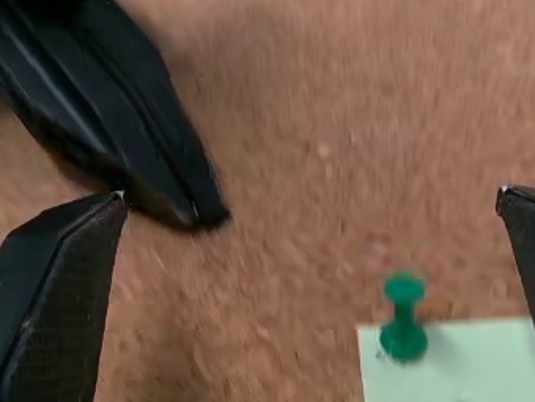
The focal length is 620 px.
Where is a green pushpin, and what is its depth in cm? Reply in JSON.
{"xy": [405, 341], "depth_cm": 10.4}
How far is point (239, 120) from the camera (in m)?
0.158
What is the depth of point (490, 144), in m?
0.140
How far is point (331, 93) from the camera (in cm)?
16.1
